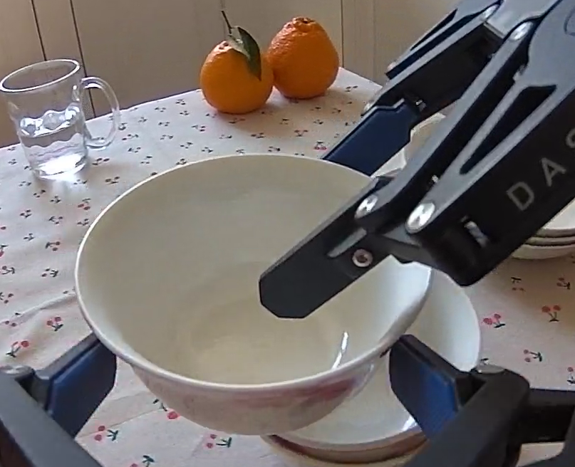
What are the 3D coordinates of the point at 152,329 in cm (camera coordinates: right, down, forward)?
(-4.4, 3.2, 16.8)

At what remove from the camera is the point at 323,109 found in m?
0.575

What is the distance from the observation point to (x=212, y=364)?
7.05 inches

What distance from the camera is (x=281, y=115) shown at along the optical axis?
1.857 feet

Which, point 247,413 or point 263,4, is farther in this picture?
point 263,4

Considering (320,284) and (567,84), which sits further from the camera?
(320,284)

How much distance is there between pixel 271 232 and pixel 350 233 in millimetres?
75

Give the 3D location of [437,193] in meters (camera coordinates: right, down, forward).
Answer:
(0.028, -0.007, 0.097)

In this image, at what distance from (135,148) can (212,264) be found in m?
0.357

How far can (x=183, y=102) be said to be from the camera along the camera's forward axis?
60.4cm

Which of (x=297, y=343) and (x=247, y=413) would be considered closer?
(x=247, y=413)

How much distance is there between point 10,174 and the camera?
0.487 metres

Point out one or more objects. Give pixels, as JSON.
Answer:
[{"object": "glass mug", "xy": [54, 122]}, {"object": "bowl", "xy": [254, 285]}]

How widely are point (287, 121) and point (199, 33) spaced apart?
2.784 ft

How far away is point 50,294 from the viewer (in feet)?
1.133

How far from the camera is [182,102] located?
609mm

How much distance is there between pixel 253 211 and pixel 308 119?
0.372 m

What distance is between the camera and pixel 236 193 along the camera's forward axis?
0.201 metres
